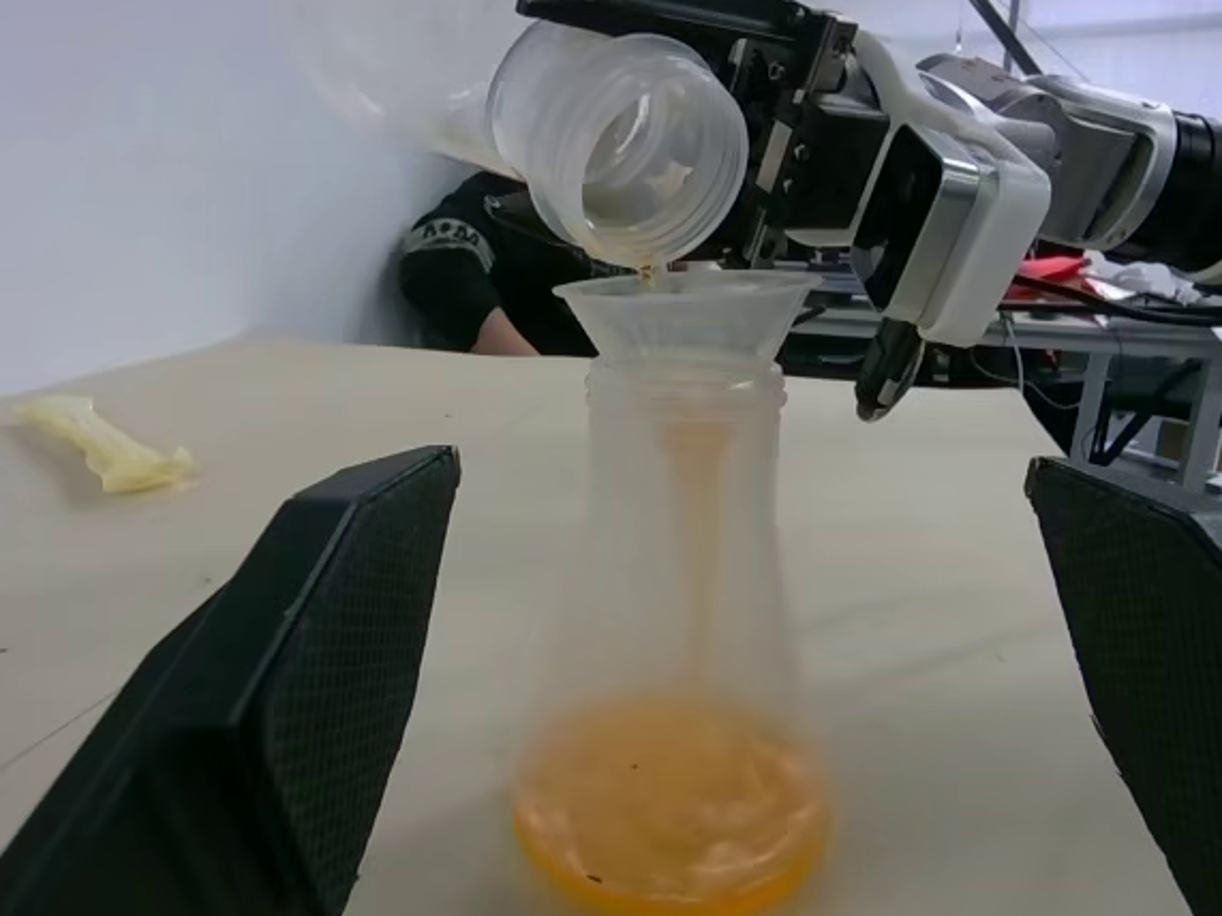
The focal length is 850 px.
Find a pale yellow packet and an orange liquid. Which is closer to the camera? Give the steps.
Pale yellow packet: at (125, 465), depth ≈ 47.2 cm
Orange liquid: at (668, 810), depth ≈ 23.3 cm
Compare the depths: 23.3 < 47.2
Closer to the camera: orange liquid
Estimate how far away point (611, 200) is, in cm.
19.2
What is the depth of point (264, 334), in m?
0.890
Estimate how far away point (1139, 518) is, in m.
0.078
